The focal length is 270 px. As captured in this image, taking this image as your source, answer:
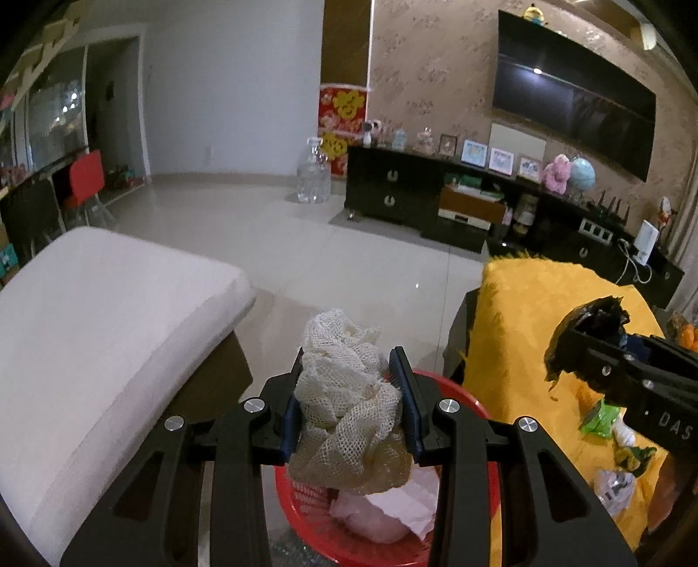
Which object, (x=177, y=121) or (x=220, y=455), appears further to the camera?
(x=177, y=121)

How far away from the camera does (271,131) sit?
1725mm

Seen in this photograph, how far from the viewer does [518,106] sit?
0.980 metres

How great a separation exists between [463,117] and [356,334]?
168.1 centimetres

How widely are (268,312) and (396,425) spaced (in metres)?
0.854

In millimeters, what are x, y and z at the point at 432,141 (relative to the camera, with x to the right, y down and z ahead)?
(416, -737, 1148)

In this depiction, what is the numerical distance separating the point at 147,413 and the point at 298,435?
264 millimetres

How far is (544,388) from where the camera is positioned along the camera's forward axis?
25.1cm

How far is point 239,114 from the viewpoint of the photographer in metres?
1.704

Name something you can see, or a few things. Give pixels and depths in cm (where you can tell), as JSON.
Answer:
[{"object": "dark TV cabinet", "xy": [436, 196], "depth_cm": 122.2}, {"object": "green wrapper", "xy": [600, 417]}, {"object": "water jug", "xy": [312, 172]}, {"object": "white cushioned bench", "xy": [87, 314]}, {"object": "crumpled white mesh net", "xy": [345, 393]}, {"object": "red basket", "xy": [465, 395]}]

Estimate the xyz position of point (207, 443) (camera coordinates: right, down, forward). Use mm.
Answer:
(-41, 44, 61)

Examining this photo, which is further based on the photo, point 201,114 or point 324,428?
point 201,114

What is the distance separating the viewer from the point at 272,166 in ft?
6.281

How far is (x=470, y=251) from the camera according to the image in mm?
1298

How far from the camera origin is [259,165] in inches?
76.37

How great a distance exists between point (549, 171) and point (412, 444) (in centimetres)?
145.7

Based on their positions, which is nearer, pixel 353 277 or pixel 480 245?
pixel 353 277

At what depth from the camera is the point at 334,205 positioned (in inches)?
64.39
